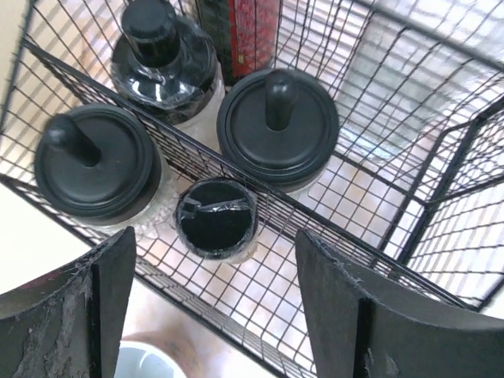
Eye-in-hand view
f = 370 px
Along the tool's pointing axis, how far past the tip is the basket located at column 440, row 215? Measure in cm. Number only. 7.9
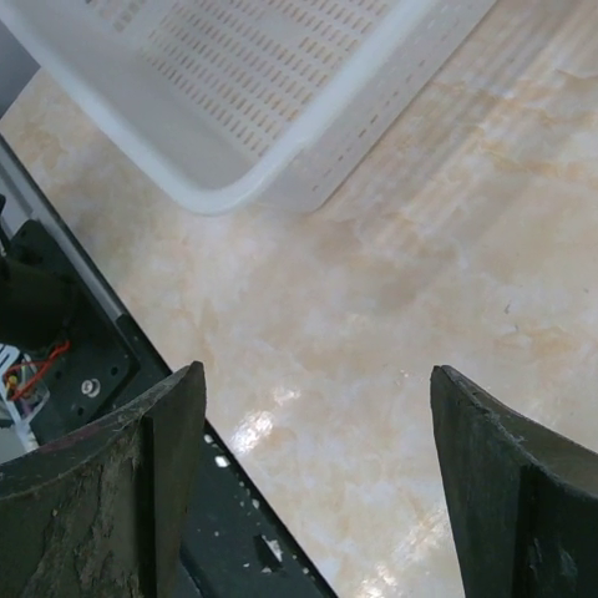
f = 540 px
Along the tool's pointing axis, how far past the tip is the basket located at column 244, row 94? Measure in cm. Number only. 30.3
